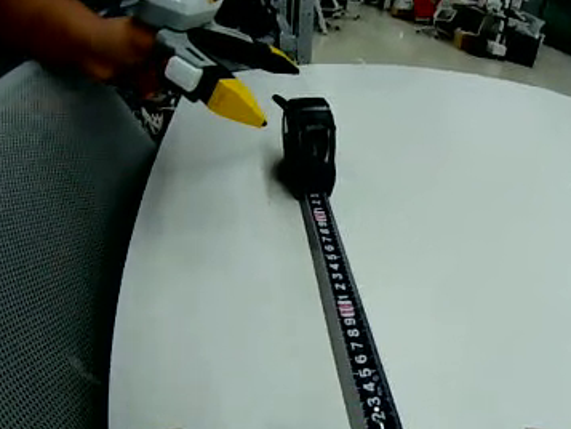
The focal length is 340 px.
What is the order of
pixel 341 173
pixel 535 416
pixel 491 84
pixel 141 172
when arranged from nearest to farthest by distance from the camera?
pixel 535 416, pixel 341 173, pixel 141 172, pixel 491 84

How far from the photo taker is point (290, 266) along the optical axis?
27.4cm

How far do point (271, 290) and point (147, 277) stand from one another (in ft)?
0.37

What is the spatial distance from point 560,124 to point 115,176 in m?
0.79

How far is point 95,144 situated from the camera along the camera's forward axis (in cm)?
32.6

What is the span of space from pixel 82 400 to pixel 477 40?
478.2cm

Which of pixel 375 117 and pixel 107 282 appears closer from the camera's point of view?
pixel 107 282

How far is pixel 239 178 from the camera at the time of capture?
371 mm

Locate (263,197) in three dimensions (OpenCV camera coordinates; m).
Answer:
(-0.023, -0.017, 0.343)

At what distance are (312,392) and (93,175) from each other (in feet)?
0.98

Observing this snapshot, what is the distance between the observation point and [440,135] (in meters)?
0.44

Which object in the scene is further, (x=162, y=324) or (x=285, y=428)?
(x=162, y=324)

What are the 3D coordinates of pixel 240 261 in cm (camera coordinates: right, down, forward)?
(-3.8, 3.9, 28.1)

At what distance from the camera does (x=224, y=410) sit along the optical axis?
0.621 feet

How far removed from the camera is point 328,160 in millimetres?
317

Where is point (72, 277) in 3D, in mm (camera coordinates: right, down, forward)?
(-192, 44, 253)

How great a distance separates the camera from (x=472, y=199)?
1.079ft

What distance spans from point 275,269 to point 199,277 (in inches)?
2.57

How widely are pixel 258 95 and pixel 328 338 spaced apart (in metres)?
0.45

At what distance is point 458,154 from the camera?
1.306 feet

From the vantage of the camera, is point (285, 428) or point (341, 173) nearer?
point (285, 428)

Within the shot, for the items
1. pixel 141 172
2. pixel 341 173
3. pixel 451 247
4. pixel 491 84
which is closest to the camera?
pixel 451 247

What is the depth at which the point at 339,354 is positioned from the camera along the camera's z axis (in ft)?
0.68
